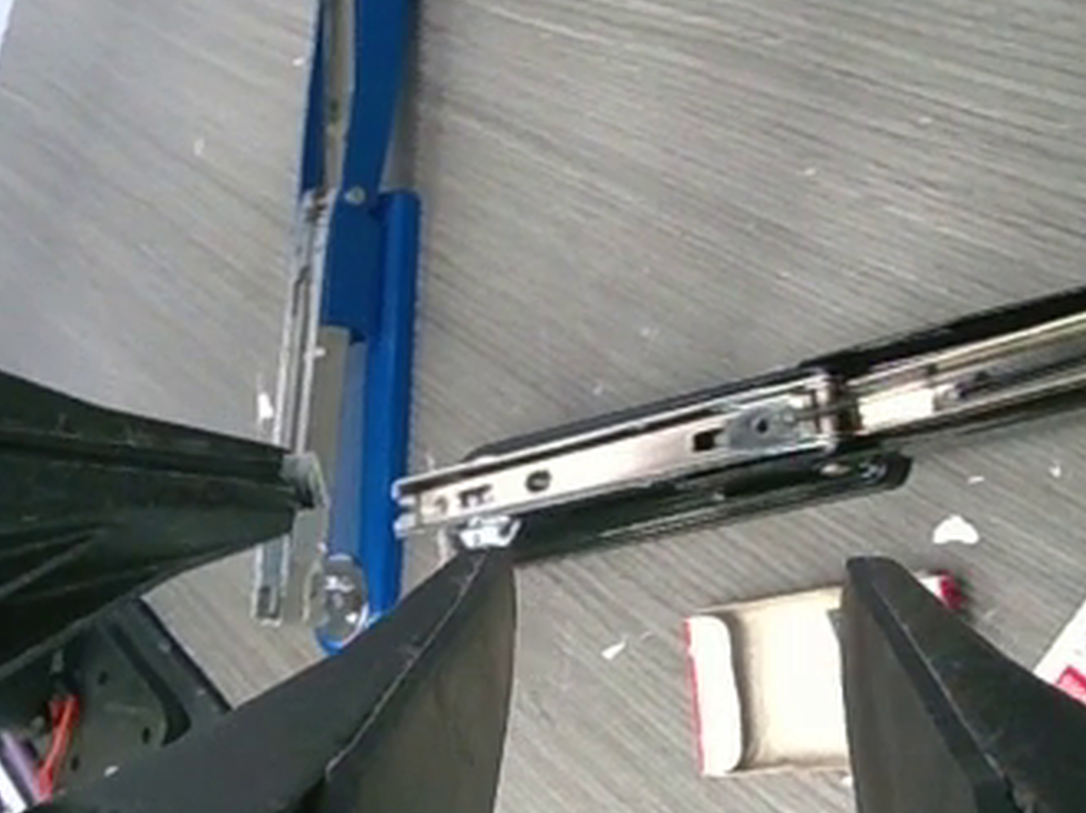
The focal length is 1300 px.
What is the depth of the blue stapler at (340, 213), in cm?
40.9
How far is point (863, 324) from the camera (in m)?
0.31
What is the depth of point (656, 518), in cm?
32.5
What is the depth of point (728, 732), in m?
0.31
